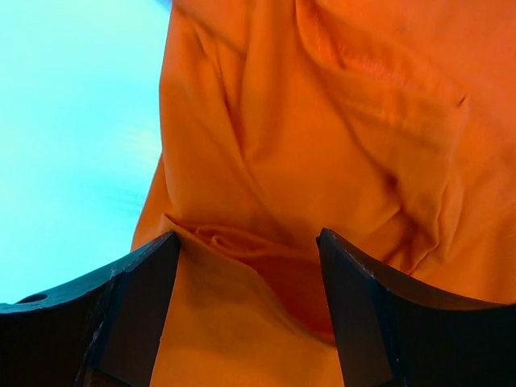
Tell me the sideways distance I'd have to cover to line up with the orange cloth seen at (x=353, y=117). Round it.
2 inches right

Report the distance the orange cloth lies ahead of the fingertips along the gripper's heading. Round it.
2 inches

